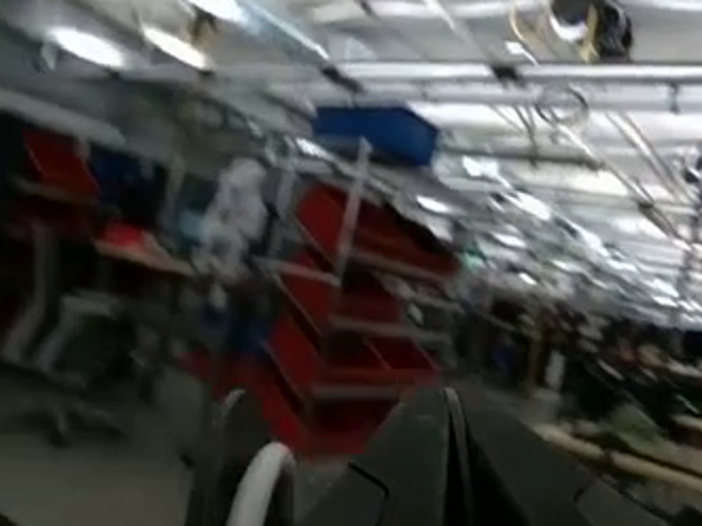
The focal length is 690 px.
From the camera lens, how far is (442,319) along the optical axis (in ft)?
12.390

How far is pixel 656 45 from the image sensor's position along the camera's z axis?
3950 millimetres

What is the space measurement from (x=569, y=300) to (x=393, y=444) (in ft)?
17.063

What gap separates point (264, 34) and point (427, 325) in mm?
2487

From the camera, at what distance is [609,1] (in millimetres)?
3803

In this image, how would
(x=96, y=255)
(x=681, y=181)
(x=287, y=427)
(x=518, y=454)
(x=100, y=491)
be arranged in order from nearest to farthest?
1. (x=518, y=454)
2. (x=100, y=491)
3. (x=287, y=427)
4. (x=96, y=255)
5. (x=681, y=181)

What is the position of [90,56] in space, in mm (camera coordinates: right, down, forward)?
(-1864, -1478, 5074)

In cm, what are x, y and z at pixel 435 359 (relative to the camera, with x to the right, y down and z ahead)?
(48.1, 54.4, 380.9)

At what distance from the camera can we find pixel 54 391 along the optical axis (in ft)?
12.570

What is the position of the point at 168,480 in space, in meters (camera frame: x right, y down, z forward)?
(-0.845, 1.014, 3.180)

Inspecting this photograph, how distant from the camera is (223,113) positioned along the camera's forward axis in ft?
17.543

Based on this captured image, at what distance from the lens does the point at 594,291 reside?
16.423 ft

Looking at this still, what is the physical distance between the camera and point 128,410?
414.5 centimetres

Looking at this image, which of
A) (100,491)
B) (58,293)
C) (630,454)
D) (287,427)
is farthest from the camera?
(58,293)

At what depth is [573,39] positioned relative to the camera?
12.682 ft

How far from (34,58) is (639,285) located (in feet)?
15.217

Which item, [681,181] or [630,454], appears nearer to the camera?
[630,454]

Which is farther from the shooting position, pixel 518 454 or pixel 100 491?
pixel 100 491

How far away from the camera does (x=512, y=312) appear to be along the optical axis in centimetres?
502.0

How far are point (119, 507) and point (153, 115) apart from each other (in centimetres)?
339.4

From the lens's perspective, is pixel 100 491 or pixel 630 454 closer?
pixel 630 454

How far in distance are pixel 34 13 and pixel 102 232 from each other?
1.789 metres

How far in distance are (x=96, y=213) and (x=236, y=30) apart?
1.719m
